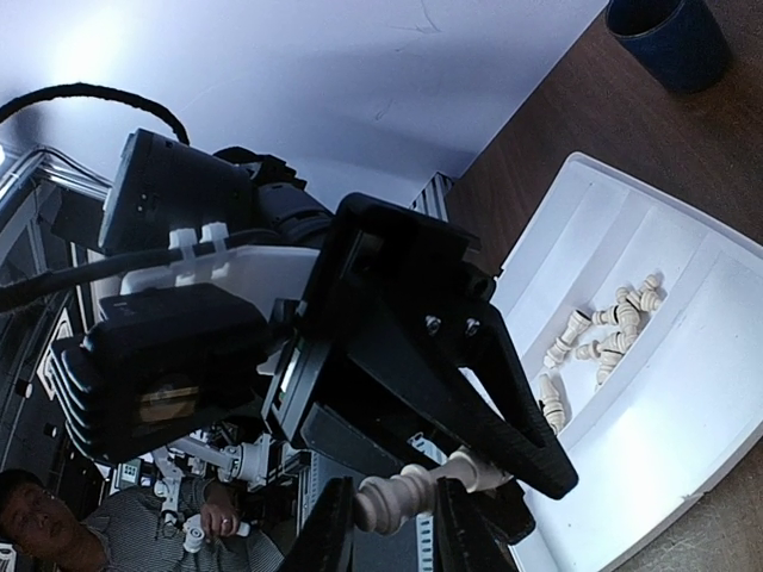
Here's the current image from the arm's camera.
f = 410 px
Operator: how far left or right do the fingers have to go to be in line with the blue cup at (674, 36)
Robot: Right by 8.4 inches
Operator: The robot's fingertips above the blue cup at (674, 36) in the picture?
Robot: No
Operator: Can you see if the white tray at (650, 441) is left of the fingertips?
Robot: No
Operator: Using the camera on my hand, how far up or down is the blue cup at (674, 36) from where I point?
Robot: Up by 6.8 inches
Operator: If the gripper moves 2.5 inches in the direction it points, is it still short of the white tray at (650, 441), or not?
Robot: Yes
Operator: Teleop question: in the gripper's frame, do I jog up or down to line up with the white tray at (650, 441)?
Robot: Down
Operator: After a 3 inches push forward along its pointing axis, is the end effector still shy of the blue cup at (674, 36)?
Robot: Yes
